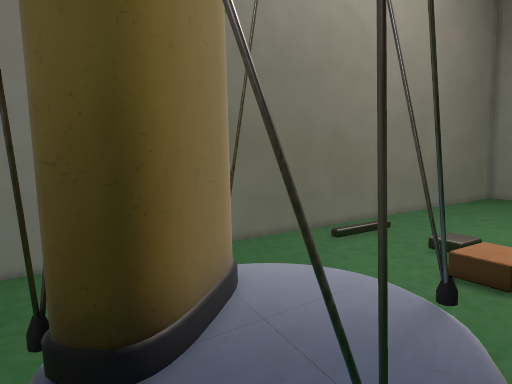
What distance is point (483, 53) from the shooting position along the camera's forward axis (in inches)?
101.44

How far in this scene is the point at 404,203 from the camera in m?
2.281

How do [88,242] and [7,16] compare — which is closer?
[88,242]

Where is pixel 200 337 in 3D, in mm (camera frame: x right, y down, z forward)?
(-63, 166, 427)

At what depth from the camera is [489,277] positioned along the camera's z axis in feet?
3.472

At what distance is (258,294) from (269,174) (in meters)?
1.240

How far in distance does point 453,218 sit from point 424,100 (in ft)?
2.454

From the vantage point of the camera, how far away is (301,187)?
1868 mm

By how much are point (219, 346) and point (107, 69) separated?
11.76 inches

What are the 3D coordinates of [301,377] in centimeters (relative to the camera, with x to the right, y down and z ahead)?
(4.2, 17.3, 34.8)

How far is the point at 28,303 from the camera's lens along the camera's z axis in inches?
41.37

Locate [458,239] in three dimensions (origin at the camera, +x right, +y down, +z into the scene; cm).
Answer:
(76.4, 17.9, 141.2)

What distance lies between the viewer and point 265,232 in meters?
1.780

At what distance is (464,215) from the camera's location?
2136 mm

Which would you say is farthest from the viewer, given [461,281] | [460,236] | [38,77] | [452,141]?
[452,141]

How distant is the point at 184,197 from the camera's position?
0.405 m

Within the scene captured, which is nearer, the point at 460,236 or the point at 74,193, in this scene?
the point at 74,193

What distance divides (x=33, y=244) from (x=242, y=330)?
3.734 ft

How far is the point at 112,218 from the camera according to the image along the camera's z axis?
329 millimetres

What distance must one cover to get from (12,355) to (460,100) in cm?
270.0

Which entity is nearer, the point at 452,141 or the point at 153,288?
the point at 153,288

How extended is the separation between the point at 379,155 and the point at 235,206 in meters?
1.465

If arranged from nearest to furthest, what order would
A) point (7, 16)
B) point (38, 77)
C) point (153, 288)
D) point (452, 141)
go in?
point (38, 77), point (153, 288), point (7, 16), point (452, 141)
